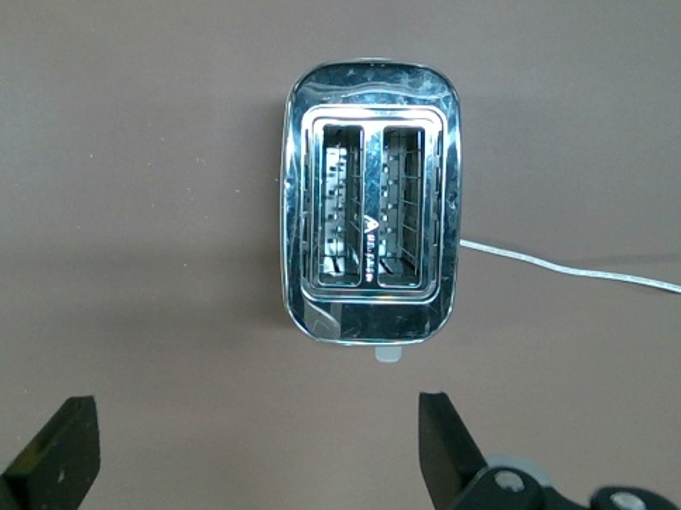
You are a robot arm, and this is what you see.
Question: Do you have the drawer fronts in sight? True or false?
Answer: False.

